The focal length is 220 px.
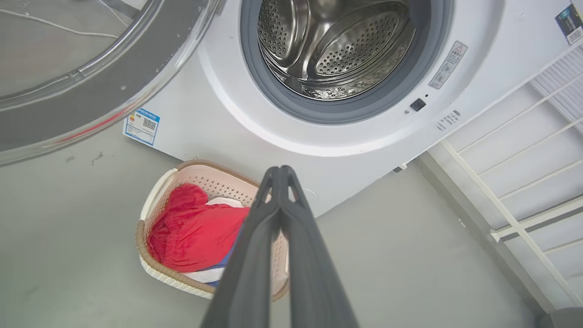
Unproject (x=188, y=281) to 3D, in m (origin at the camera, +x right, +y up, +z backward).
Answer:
(-0.160, -0.195, -0.348)

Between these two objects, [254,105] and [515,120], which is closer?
[254,105]

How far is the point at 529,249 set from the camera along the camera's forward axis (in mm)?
1444

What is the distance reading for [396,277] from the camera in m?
0.85

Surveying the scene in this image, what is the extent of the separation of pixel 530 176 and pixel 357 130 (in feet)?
5.72

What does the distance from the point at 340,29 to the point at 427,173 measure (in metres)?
1.41

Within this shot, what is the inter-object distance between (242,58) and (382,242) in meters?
0.89

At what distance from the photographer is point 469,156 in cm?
167.9

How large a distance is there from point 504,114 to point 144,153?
2.11 metres

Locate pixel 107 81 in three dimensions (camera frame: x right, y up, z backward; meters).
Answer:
(-0.207, 0.086, -0.248)

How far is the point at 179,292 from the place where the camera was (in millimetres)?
458

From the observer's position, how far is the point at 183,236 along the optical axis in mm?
425

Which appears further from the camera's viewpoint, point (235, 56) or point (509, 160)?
point (509, 160)

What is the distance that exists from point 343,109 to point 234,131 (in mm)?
249

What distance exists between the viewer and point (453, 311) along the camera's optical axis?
0.91 m

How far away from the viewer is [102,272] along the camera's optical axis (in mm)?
408

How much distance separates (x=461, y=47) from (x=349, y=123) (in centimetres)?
23.4

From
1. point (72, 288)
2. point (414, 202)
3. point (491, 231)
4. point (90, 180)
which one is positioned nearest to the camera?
point (72, 288)

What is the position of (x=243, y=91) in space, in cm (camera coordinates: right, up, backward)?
(-9.6, 13.7, -46.3)

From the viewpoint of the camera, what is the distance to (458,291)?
100.9cm

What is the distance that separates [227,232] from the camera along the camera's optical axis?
17.80 inches

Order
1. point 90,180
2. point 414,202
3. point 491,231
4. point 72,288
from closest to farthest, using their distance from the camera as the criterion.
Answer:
point 72,288
point 90,180
point 414,202
point 491,231

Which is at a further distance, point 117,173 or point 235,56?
point 117,173
